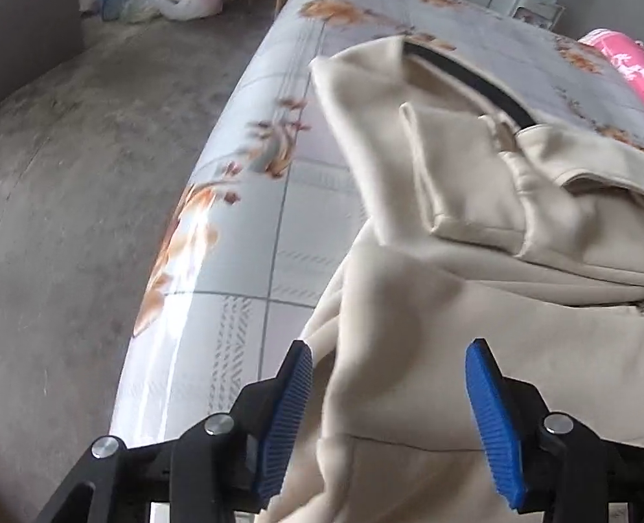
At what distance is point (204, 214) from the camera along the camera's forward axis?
0.711 feet

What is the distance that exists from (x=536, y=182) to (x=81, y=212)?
85.3cm

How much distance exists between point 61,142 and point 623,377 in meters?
1.155

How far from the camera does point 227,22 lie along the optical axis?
1272 millimetres

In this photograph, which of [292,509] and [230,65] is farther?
[230,65]

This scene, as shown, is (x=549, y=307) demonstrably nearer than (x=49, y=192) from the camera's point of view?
Yes

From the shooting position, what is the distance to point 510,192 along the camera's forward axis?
229 mm

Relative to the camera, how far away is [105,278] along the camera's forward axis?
691 millimetres

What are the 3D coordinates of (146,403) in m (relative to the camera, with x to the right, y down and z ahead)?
(-0.082, 0.063, 0.160)

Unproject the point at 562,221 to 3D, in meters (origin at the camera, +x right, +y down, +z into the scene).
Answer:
(0.153, -0.026, 0.222)

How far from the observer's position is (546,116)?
1.006 ft

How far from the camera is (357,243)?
8.21 inches

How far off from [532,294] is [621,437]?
10.0cm

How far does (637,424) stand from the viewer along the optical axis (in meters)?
0.161

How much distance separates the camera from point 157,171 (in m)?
0.847

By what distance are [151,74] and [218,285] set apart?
3.710 ft

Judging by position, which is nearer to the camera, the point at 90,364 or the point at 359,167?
the point at 359,167

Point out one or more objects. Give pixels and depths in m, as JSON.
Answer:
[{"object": "beige garment", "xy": [517, 333], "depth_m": 0.186}, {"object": "bed", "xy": [232, 294], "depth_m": 0.187}, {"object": "sleeve", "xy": [614, 164], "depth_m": 0.259}]
